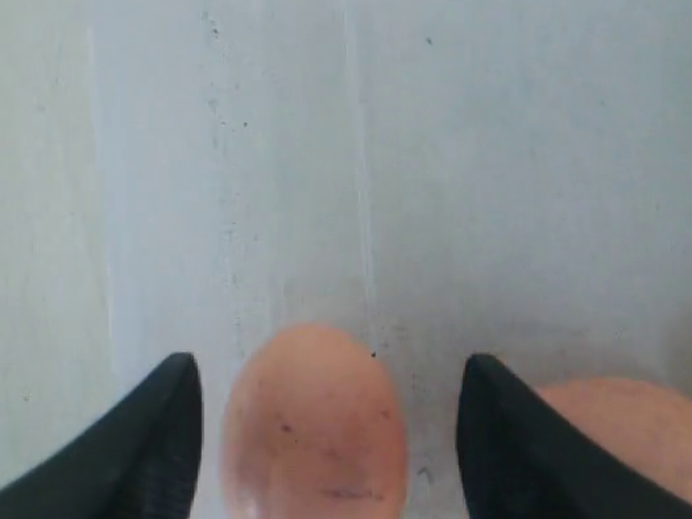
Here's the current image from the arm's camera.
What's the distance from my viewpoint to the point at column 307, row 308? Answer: 0.18 metres
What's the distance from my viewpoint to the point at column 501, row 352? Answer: 0.17 metres
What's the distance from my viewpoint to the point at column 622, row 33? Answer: 0.17 metres
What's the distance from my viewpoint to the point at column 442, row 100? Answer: 0.17 metres
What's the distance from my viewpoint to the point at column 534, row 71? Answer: 0.17 metres
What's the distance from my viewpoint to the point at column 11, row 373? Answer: 0.19 metres
